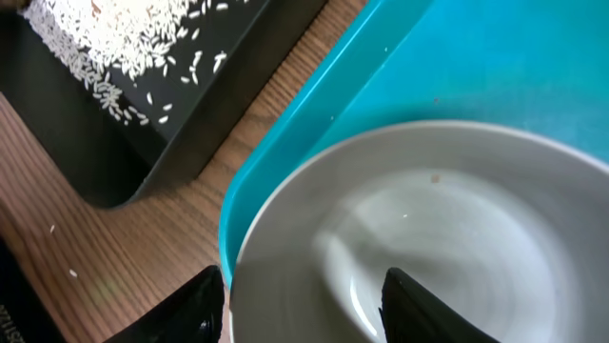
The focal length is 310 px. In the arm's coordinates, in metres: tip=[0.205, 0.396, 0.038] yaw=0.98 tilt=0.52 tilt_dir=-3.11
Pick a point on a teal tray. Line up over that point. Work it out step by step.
Teal tray: pixel (493, 61)
Where the gripper would land: (329, 252)
Error right in the picture ≈ 0.062 m
Error up in the picture ≈ 0.076 m
Picture right, in the arm's axes = (cos(yaw), sin(yaw)) = (cos(0.98), sin(0.98)) = (0.557, 0.830)
Picture up, in the arm's axes = (-sin(yaw), cos(yaw)) = (-0.830, 0.557)
Move = error right × picture right + error up × picture up = 0.062 × (0.557, 0.830) + 0.076 × (-0.830, 0.557) = (-0.029, 0.094) m
New position = tip + move = (0.205, 0.396) + (-0.029, 0.094) = (0.176, 0.490) m
Length of the move = √((-0.029)² + 0.094²) = 0.098 m
Lined up before moving (within 0.02 m)? 0.098 ≥ 0.02, so no
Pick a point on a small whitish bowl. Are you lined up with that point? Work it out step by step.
Small whitish bowl: pixel (461, 201)
Where the gripper would land: (329, 252)
Error right in the picture ≈ 0.051 m
Error up in the picture ≈ 0.023 m
Picture right, in the arm's axes = (cos(yaw), sin(yaw)) = (cos(0.98), sin(0.98)) = (0.557, 0.830)
Picture up, in the arm's axes = (-sin(yaw), cos(yaw)) = (-0.830, 0.557)
Move = error right × picture right + error up × picture up = 0.051 × (0.557, 0.830) + 0.023 × (-0.830, 0.557) = (0.009, 0.055) m
New position = tip + move = (0.205, 0.396) + (0.009, 0.055) = (0.214, 0.451) m
Length of the move = √(0.009² + 0.055²) = 0.056 m
Lined up (within 0.02 m)? 0.056 ≥ 0.02, so no
